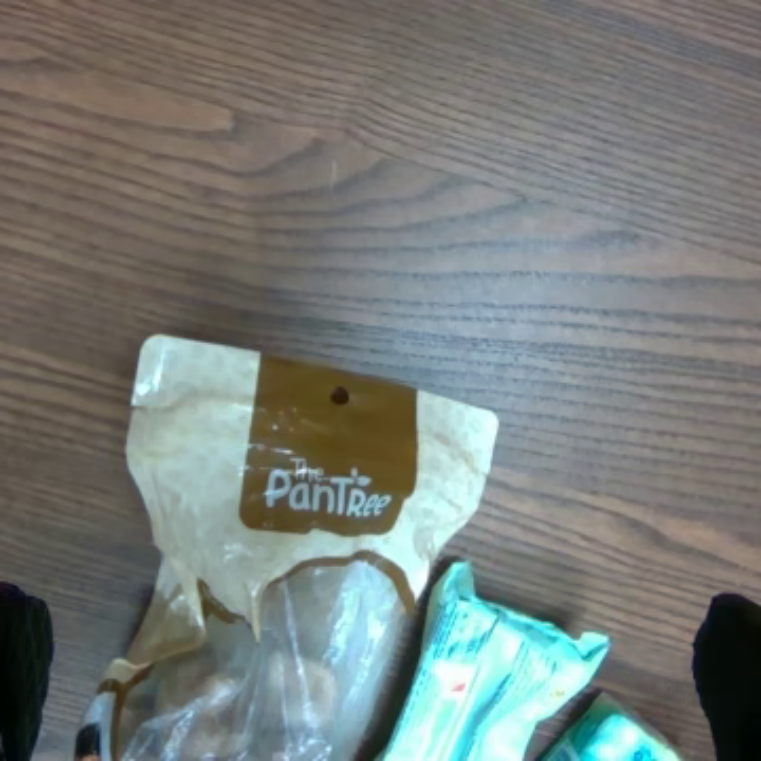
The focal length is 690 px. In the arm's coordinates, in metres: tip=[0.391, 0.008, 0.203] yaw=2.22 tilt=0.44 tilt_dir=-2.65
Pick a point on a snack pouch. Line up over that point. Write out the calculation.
Snack pouch: pixel (309, 468)
Where the gripper would land: (331, 466)
Gap right in the image ≈ -0.008 m
Gap up in the image ≈ 0.000 m
Image right, in the arm's axes = (cos(yaw), sin(yaw)) = (cos(2.22), sin(2.22)) = (-0.605, 0.797)
Image up, in the arm's axes = (-sin(yaw), cos(yaw)) = (-0.797, -0.605)
Move = gap right · image right + gap up · image up = -0.008 · (-0.605, 0.797) + 0.000 · (-0.797, -0.605) = (0.005, -0.006) m
New position = tip + move = (0.391, 0.008) + (0.005, -0.006) = (0.396, 0.002) m
Length of the move = √(0.005² + (-0.006)²) = 0.008 m
Lined up already (within 0.02 m)? 0.008 < 0.02, so yes
